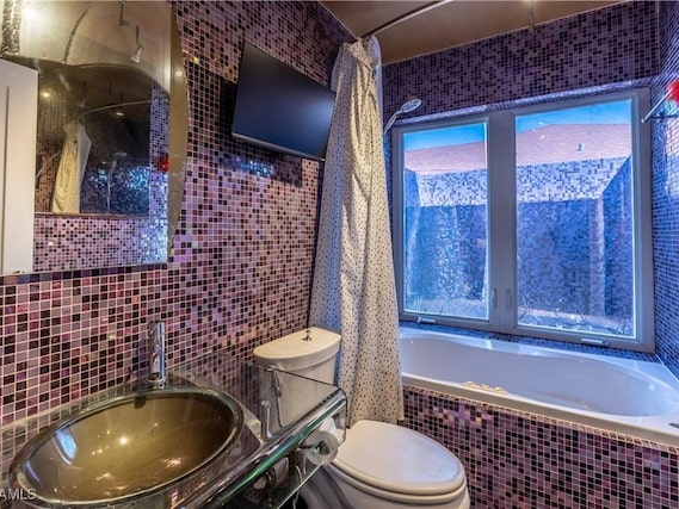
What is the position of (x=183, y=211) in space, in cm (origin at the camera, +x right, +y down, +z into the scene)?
(-55, -15, 127)

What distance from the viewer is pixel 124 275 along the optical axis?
1.12 meters

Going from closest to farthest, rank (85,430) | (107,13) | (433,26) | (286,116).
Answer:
(85,430), (107,13), (286,116), (433,26)

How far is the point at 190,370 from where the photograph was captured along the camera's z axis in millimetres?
1222

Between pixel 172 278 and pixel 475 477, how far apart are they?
5.12 feet

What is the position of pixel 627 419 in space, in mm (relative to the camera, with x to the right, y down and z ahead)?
(1138, 652, 1443)

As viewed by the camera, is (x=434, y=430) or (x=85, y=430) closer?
(x=85, y=430)

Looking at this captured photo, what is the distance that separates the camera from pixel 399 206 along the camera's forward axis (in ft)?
9.52

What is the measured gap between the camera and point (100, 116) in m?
1.05

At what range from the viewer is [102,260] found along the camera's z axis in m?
1.06

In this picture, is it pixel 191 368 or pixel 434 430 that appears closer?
pixel 191 368

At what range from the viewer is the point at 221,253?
142 centimetres

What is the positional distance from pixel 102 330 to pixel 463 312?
7.53 feet

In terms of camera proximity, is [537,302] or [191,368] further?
[537,302]

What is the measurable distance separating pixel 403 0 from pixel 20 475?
95.7 inches

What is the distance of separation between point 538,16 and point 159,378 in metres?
2.68

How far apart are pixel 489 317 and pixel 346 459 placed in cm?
161

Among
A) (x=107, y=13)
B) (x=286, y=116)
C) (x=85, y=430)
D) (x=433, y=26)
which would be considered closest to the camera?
(x=85, y=430)

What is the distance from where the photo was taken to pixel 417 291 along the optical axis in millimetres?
2877

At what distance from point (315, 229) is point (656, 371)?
1906 millimetres

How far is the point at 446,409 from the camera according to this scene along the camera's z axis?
5.69ft

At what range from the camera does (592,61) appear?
82.9 inches

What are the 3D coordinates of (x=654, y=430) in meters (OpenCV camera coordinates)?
(1.17, 0.66, 1.36)
